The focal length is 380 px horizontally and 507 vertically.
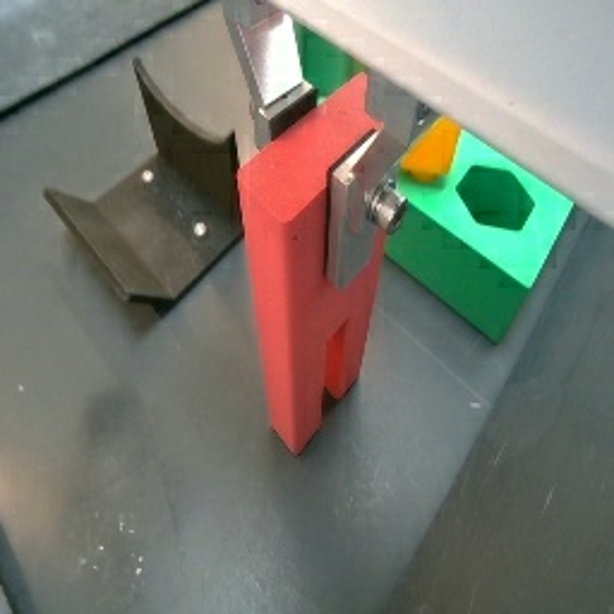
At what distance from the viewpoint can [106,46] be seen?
17.46 inches

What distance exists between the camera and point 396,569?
0.671ft

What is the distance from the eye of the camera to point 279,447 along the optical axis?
0.774 feet

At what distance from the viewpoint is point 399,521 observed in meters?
0.21

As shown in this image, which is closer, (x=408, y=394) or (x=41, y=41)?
(x=408, y=394)

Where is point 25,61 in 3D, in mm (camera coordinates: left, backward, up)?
(301, -406, 202)

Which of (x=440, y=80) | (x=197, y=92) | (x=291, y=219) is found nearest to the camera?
(x=440, y=80)

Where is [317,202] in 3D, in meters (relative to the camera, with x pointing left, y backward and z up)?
(-0.006, -0.123, 0.026)

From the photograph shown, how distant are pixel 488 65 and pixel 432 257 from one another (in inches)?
8.46

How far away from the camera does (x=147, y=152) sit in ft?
1.21

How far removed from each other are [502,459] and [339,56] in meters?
0.24

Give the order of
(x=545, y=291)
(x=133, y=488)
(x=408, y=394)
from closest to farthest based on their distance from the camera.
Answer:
(x=133, y=488) < (x=408, y=394) < (x=545, y=291)

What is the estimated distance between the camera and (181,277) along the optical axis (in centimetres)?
29.0

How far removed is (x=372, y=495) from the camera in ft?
0.73

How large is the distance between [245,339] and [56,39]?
371 millimetres

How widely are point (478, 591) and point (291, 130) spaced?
17.0 cm

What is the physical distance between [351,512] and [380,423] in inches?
1.83

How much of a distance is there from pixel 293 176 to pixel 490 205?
227 millimetres

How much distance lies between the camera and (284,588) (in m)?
0.20

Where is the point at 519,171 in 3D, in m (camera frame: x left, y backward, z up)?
(-0.160, -0.272, 0.074)

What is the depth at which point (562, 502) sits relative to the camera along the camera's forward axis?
17.0 centimetres

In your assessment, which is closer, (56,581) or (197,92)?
(56,581)

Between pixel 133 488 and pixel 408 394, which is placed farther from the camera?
pixel 408 394
